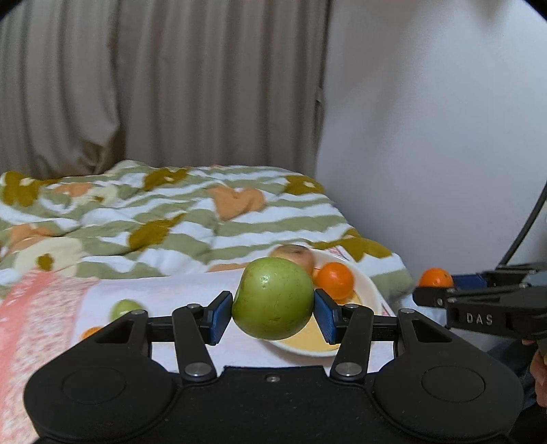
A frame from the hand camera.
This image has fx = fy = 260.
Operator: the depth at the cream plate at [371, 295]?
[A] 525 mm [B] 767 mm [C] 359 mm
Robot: C
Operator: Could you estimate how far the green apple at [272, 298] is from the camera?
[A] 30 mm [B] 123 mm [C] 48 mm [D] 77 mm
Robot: B
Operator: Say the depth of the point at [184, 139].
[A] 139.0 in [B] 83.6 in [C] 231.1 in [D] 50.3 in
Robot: D
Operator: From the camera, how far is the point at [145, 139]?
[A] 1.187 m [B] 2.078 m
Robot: A
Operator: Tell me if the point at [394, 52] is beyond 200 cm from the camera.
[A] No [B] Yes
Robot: A
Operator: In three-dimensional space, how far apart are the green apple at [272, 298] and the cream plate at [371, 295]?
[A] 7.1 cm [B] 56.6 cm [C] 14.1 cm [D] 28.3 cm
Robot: D
